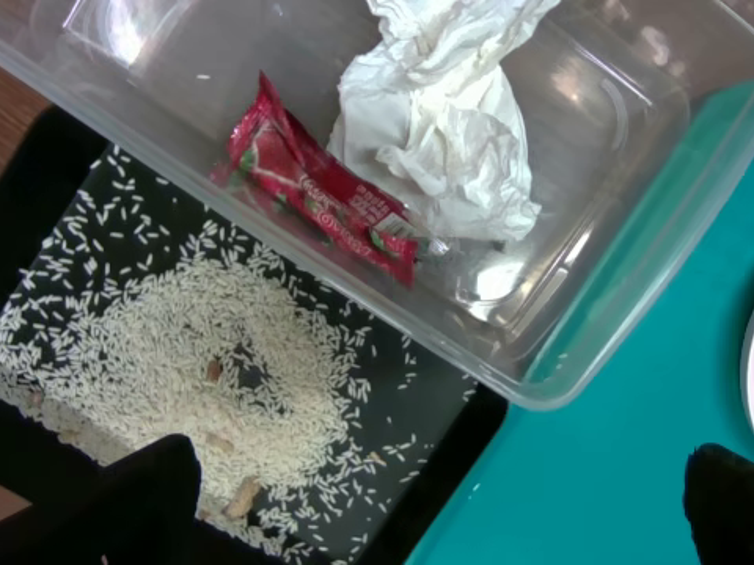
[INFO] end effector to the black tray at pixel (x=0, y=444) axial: 14.5cm
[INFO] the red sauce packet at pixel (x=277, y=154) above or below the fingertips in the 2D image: Above
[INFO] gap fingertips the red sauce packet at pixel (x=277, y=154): 20.7cm
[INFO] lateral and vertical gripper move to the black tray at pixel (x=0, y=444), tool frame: Left 25.2cm, then down 13.6cm
